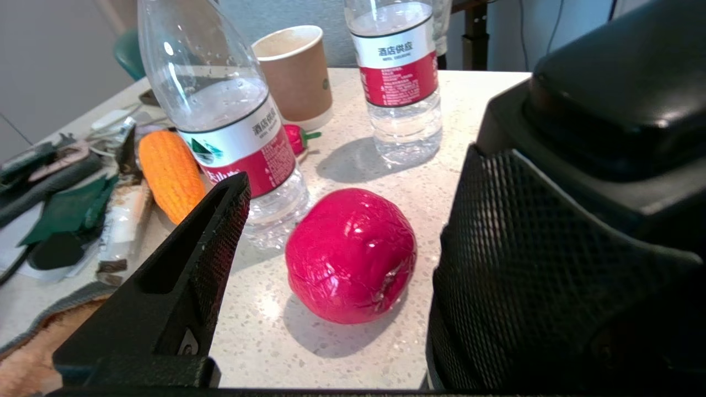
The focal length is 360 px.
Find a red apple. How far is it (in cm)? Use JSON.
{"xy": [349, 257], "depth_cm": 18.9}
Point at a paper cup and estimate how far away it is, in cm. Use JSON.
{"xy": [295, 71], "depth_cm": 35.9}
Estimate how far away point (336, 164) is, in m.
0.357
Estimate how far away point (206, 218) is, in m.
0.103
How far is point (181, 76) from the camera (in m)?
0.192
